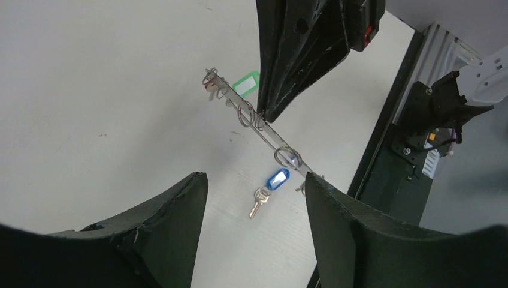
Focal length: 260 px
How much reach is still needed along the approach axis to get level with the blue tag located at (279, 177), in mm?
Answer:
It's 165 mm.
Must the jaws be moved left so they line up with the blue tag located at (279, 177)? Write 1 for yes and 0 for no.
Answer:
0
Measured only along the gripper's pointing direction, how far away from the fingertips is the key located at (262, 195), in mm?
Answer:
Still 135 mm.
